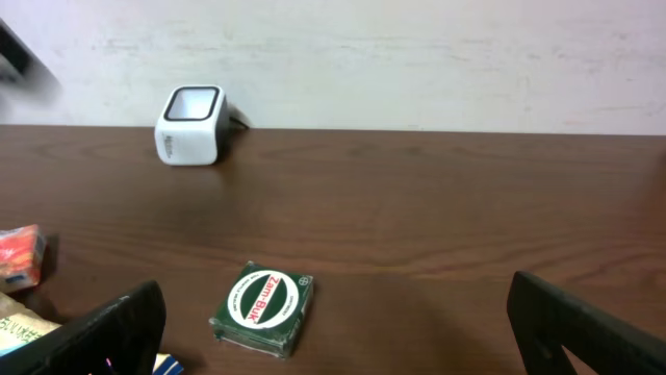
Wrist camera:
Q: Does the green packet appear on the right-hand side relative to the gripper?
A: no
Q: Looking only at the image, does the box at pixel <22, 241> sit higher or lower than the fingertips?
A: higher
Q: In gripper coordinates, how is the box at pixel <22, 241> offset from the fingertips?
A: left by 29.7 centimeters; down by 11.1 centimeters; forward by 19.7 centimeters
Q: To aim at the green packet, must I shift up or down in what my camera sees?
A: down
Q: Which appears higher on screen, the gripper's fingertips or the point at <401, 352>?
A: the gripper's fingertips
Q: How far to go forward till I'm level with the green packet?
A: 11.5 centimeters
